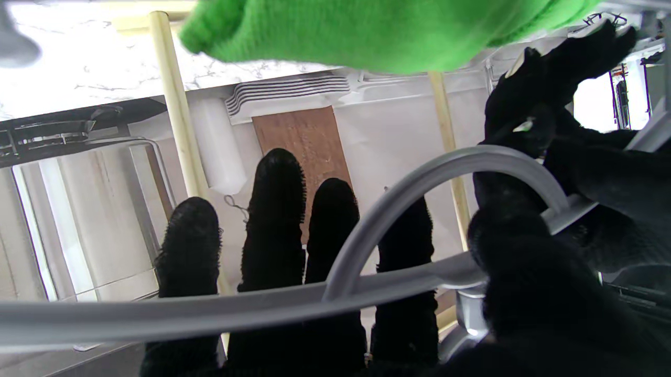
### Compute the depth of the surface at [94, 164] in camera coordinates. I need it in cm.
41 centimeters

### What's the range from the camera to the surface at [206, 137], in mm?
464 millimeters

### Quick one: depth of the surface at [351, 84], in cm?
58 centimeters

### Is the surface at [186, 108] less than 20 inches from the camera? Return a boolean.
true

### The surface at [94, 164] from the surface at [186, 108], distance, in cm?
29 centimeters

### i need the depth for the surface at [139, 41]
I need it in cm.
27 centimeters

